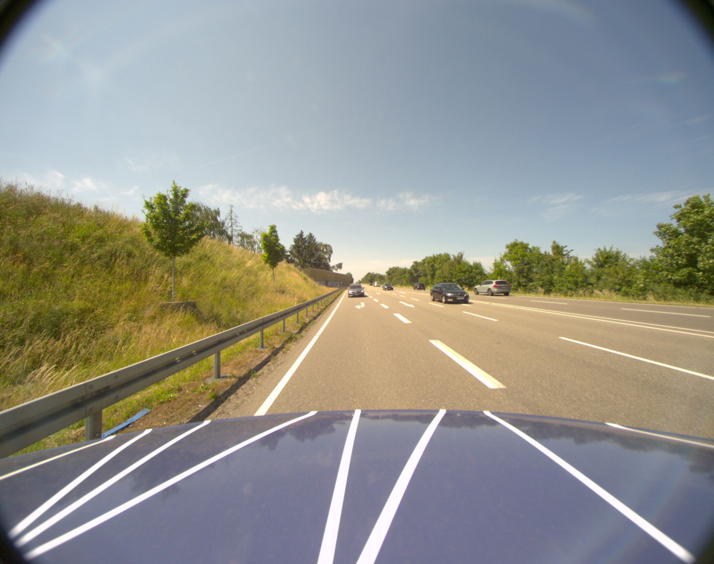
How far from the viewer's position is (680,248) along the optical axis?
1624cm

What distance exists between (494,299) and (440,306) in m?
7.76

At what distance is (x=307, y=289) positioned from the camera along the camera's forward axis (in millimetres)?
30813

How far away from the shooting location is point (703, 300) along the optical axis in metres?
15.1

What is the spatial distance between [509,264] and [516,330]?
29.3 metres

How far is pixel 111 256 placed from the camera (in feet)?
33.9

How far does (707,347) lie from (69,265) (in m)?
18.4

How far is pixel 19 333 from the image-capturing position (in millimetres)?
6202

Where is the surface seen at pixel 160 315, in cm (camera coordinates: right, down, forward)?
(-764, 118, 968)

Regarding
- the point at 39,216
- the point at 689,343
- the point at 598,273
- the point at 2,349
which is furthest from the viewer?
the point at 598,273

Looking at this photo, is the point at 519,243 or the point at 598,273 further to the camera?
the point at 519,243

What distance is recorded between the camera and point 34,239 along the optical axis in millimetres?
8400

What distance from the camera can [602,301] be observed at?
56.3 feet

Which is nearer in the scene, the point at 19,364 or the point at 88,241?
the point at 19,364

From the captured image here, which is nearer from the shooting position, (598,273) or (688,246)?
(688,246)

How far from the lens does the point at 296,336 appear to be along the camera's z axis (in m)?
8.31

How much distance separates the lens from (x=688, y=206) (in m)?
16.4

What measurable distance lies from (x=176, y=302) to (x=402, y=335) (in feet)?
31.3

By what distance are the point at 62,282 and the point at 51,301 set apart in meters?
1.21

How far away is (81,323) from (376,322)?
31.2 feet

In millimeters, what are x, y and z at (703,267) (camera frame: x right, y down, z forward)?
(20607, -1011, 14994)

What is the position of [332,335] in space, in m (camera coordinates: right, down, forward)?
(-0.86, 1.64, 8.17)

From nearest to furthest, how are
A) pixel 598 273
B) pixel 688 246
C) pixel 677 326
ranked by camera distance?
pixel 677 326
pixel 688 246
pixel 598 273
